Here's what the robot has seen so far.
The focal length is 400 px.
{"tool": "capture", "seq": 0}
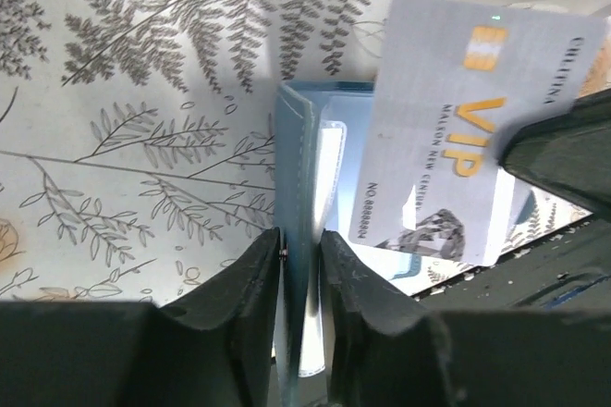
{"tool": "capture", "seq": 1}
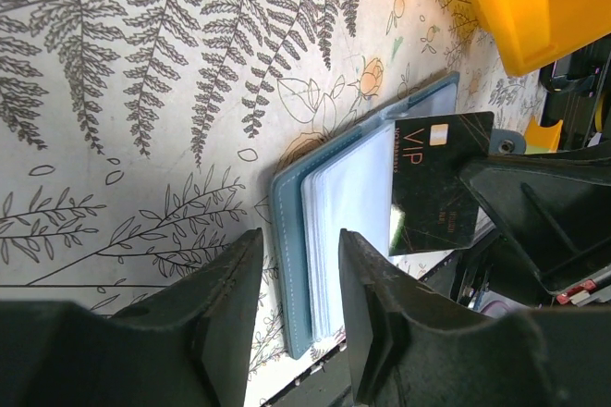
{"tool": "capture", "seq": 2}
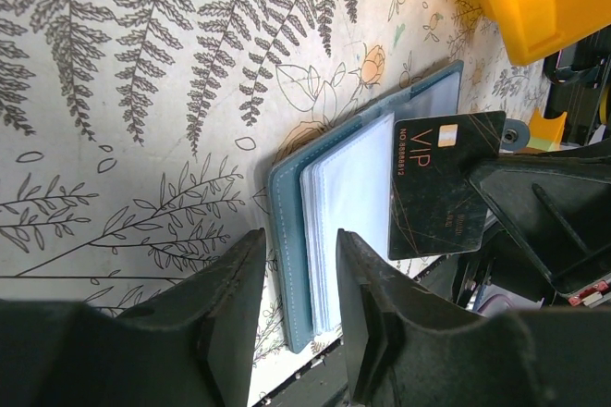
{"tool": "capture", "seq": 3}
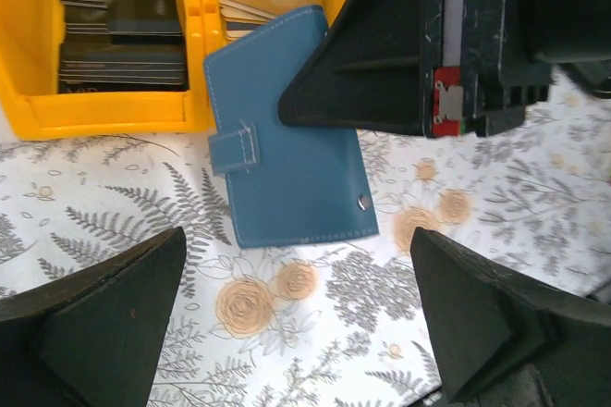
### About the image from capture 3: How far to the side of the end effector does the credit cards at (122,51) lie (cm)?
That's 13.5 centimeters to the left.

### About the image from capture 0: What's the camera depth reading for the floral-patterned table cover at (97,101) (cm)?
Estimated at 13.9 centimeters.

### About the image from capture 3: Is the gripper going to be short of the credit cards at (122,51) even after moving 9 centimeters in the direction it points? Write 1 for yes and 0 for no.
1

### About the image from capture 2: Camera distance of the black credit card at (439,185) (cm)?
Depth: 20.4 centimeters.

